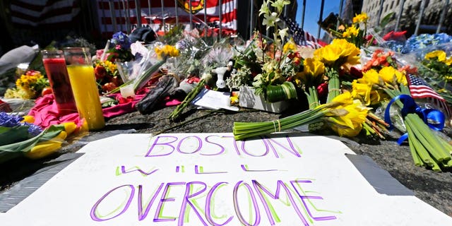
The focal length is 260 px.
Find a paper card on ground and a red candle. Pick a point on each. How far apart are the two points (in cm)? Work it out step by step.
Paper card on ground: at (214, 100), depth ≈ 89.4 cm
Red candle: at (59, 81), depth ≈ 74.8 cm
Difference in the image plane ≈ 43.6 cm
Depth difference = 89.4 - 74.8 = 14.6 cm
Total distance = sqrt(difference in the image plane^2 + depth difference^2) = sqrt(43.6^2 + 14.6^2) = 46.0 cm
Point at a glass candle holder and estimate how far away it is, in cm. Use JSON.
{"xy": [84, 86], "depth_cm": 67.2}
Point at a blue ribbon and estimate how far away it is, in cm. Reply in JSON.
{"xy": [417, 110], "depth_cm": 61.0}
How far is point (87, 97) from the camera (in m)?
0.68
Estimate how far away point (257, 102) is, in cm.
83.8
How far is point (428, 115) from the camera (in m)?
0.60
